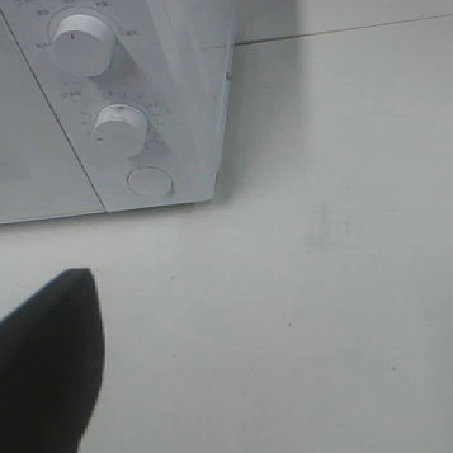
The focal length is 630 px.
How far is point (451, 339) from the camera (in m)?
0.416
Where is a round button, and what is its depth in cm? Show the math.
Position in the image: (84, 42)
Opposite edges: (53, 35), (112, 54)
Apparent size = √((112 − 53)² + (54 − 35)²) = 62 px
Actual size ≈ 3.6 cm
Distance = focal length × actual size ÷ apparent size = 630 × 3.6 ÷ 62 = 36.6 cm
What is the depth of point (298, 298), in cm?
45.3
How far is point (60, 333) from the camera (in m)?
0.107
